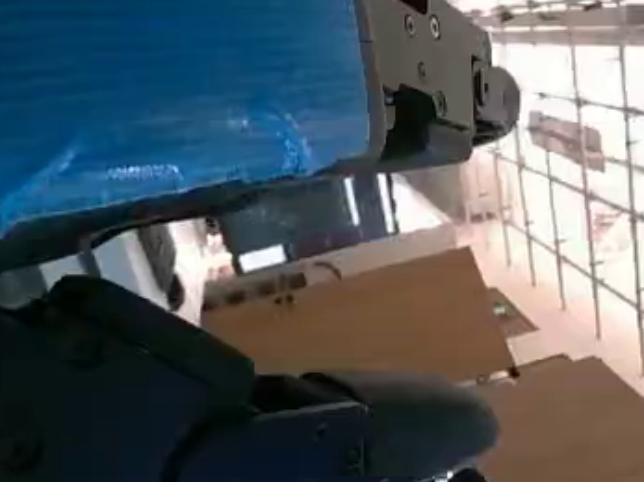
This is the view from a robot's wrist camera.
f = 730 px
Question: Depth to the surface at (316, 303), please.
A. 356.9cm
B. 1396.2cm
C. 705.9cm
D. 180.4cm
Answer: A

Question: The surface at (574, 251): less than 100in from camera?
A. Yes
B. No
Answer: B

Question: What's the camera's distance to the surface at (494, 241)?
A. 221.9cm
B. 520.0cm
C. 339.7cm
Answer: B

